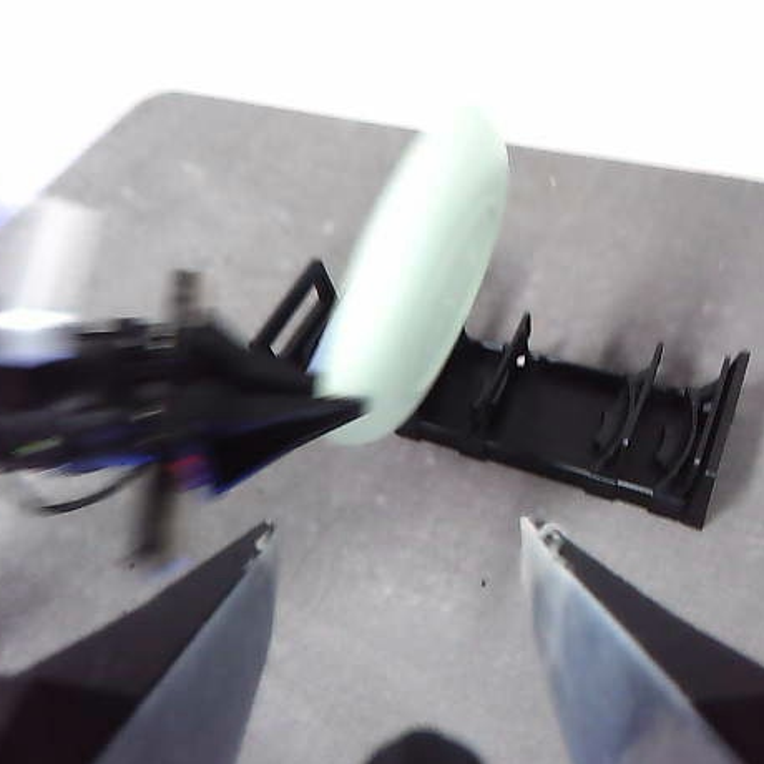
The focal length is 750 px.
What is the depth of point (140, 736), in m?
0.074
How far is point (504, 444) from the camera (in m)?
0.630
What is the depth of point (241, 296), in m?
0.820
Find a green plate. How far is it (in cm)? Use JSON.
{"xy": [417, 273], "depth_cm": 39.9}
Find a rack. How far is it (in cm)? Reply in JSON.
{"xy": [602, 432], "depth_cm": 62.9}
